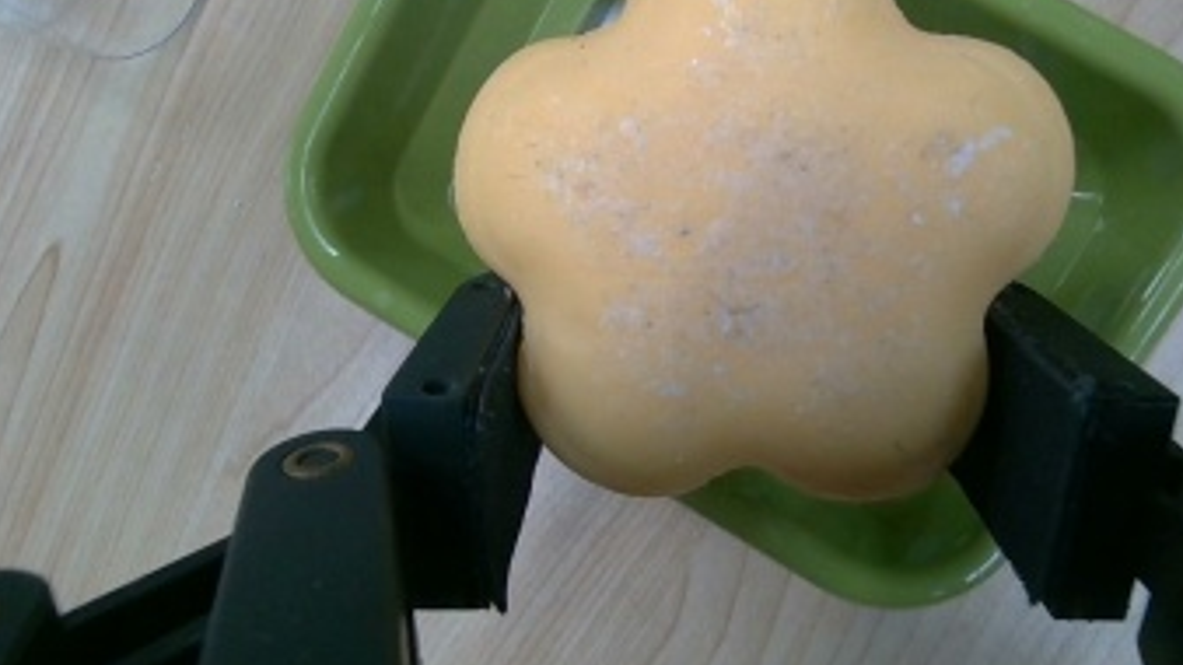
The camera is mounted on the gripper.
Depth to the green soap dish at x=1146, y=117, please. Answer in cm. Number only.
10.8

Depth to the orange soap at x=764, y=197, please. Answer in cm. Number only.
6.3

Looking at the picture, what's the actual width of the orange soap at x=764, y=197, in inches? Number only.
2.1

